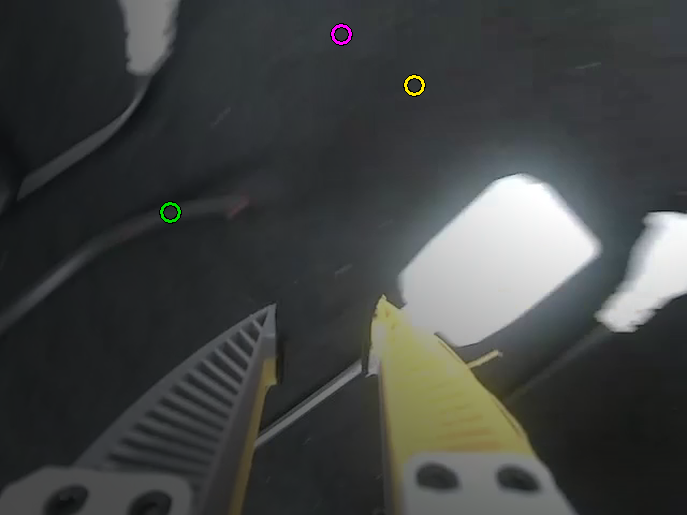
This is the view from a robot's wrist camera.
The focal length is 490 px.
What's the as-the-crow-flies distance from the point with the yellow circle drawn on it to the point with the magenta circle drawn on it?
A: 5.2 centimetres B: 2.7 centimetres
B
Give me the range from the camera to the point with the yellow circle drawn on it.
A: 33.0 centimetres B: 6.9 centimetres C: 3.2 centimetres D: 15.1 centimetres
D
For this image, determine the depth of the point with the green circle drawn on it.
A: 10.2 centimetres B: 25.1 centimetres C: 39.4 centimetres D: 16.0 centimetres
D
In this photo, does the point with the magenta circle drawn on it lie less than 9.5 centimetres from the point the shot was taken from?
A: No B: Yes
A
